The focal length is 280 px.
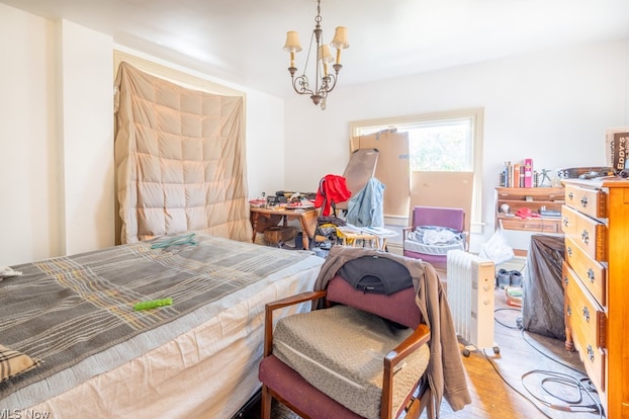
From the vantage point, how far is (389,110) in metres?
4.05

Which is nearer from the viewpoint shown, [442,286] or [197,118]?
[442,286]

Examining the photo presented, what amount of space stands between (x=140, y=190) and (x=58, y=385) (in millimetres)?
2311

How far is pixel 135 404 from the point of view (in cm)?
92

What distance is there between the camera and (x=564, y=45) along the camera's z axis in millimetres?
2954

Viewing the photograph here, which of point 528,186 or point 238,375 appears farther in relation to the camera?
point 528,186

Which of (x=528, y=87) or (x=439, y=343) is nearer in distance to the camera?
(x=439, y=343)

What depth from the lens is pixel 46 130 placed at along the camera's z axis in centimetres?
242

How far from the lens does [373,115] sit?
13.7 ft

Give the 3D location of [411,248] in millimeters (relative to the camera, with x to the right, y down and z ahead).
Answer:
(1010, 407, 2914)

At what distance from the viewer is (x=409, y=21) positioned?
8.00 ft

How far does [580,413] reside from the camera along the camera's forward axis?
1400mm

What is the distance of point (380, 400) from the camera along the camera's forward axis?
0.89m

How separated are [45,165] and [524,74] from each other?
16.2ft

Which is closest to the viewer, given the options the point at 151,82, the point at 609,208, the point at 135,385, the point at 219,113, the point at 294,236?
the point at 135,385

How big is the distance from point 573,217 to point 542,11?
189 centimetres

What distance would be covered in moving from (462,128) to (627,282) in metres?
2.99

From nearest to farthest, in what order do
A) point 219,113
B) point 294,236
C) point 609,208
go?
point 609,208 < point 219,113 < point 294,236

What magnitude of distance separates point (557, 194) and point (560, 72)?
135 centimetres

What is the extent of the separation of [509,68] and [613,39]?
0.87 m

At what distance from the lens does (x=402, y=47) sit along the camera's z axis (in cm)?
293

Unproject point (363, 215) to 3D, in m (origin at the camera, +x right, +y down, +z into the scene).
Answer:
(0.58, 0.07, 3.30)

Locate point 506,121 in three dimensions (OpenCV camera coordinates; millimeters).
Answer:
(2297, -1047, 3339)
